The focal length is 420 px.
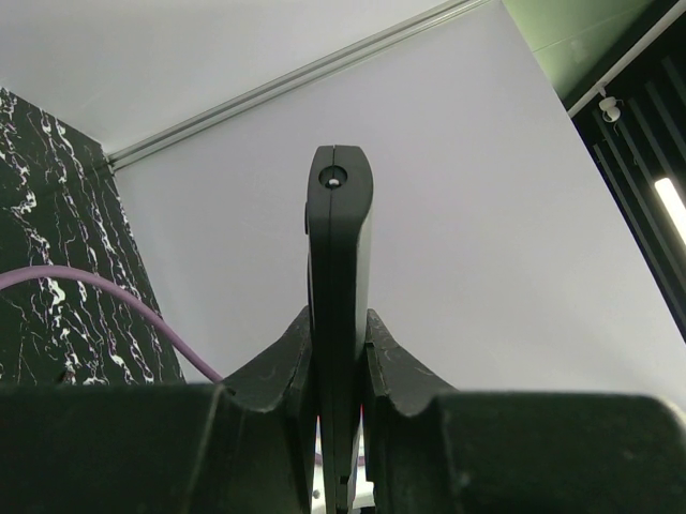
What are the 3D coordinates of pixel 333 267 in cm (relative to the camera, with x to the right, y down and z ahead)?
(-0.2, 0.1, 8.2)

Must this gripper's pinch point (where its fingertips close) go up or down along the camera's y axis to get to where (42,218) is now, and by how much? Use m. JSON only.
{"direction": "up", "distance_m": 0.083}

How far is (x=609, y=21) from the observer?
1.770m

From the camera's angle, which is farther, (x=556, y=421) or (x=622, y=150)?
(x=622, y=150)

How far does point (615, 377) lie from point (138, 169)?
1105 millimetres

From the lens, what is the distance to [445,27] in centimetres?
92.8

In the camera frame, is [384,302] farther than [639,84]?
No

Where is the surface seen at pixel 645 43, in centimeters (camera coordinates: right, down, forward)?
(137.1, -99.2, 188.3)

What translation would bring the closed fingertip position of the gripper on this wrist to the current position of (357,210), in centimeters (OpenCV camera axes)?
(0.4, -2.9, -7.0)

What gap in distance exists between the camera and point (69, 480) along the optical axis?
0.097 feet

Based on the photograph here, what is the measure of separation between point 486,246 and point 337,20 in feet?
1.791

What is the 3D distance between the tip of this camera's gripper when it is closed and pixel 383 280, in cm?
73.2

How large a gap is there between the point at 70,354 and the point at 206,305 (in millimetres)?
349

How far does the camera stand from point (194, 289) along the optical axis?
0.907 metres

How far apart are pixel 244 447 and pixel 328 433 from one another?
7.1 centimetres

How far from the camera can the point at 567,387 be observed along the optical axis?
2.684 ft

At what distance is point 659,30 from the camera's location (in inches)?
71.46

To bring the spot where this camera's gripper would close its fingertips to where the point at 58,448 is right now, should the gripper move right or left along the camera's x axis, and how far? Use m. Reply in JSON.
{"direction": "left", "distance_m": 0.020}

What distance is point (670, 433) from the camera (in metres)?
0.032

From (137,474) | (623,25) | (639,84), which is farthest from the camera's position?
(639,84)

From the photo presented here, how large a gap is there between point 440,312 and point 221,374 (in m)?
0.477

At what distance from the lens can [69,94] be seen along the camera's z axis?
73.0 cm

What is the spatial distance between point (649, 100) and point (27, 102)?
2.513 metres

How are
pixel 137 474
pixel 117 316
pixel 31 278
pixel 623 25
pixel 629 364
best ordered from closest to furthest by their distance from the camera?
pixel 137 474 → pixel 31 278 → pixel 117 316 → pixel 629 364 → pixel 623 25

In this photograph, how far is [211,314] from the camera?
0.899m

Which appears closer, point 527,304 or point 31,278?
point 31,278

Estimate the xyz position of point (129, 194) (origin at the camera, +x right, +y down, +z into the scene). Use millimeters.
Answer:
(-487, -151, 939)
